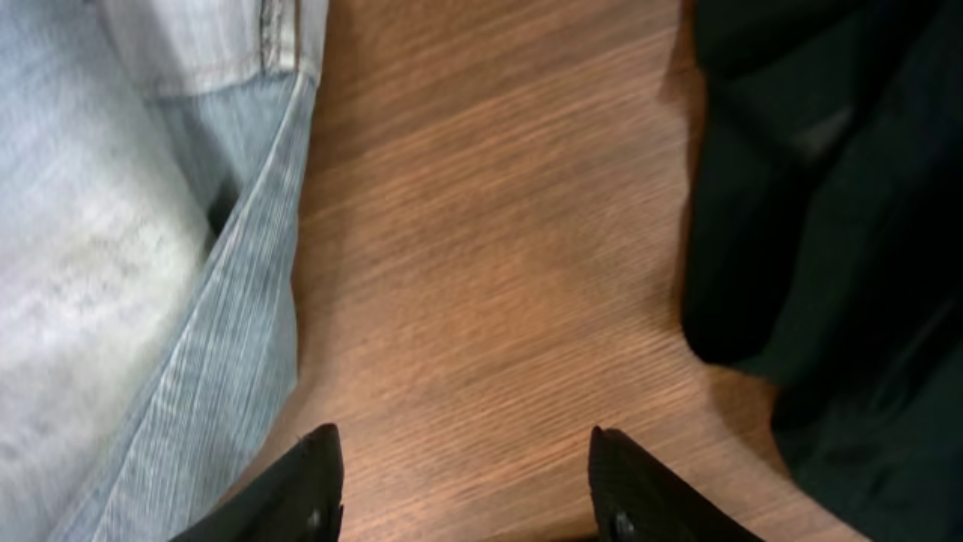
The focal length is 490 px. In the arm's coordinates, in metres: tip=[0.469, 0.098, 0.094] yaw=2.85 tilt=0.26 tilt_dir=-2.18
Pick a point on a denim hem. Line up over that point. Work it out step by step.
Denim hem: at (224, 301)
Where the gripper would land: (456, 309)
Offset right in the picture ≈ -0.081 m
Offset up in the picture ≈ 0.009 m
Picture right, in the arm's axes = (cos(yaw), sin(yaw)) = (cos(2.85), sin(2.85)) = (-0.958, 0.287)
Picture up, in the arm's axes = (-sin(yaw), cos(yaw)) = (-0.287, -0.958)
Move = offset right × picture right + offset up × picture up = -0.081 × (-0.958, 0.287) + 0.009 × (-0.287, -0.958) = (0.075, -0.032) m
New position = tip + move = (0.469, 0.098) + (0.075, -0.032) = (0.544, 0.066) m
Length of the move = √(0.075² + (-0.032)²) = 0.082 m
Lined up to begin with (within 0.02 m)? 0.082 ≥ 0.02, so no
